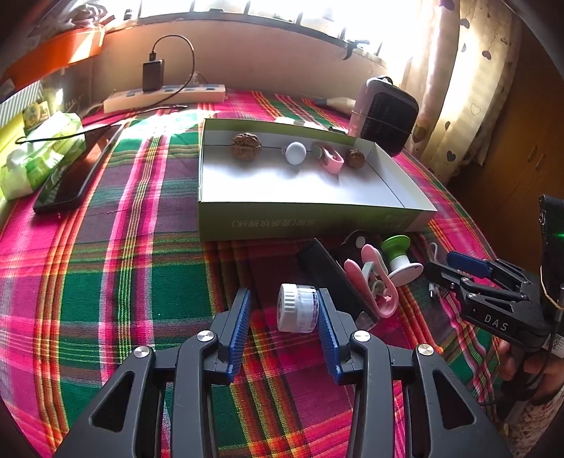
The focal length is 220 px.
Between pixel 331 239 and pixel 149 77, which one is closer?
pixel 331 239

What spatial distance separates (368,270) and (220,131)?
20.7 centimetres

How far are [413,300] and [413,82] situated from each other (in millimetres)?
614

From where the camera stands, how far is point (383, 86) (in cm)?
25.1

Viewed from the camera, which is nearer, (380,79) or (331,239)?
(331,239)

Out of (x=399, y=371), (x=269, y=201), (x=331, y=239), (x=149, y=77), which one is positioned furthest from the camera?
(x=149, y=77)

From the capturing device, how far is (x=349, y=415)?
0.09 metres

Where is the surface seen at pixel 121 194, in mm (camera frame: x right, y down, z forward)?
(-144, -40, 154)

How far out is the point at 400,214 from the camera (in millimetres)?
179

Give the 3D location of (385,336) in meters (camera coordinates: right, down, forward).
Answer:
(0.073, 0.069, 0.130)

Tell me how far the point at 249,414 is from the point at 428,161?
1.06 m

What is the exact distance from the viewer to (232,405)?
0.09 metres

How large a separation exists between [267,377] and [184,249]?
0.317 ft

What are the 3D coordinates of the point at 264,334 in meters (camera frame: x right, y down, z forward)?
(-0.010, 0.055, 0.116)

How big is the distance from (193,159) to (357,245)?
7.15 inches

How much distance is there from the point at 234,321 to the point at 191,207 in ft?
0.36

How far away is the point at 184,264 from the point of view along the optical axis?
0.13m

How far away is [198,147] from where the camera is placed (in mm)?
221

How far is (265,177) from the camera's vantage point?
209 millimetres

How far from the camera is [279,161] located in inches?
9.22

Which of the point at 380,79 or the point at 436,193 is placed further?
the point at 436,193

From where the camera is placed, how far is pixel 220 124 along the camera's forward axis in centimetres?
21.0

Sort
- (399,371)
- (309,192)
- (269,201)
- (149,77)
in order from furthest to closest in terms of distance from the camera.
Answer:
(149,77) → (309,192) → (269,201) → (399,371)
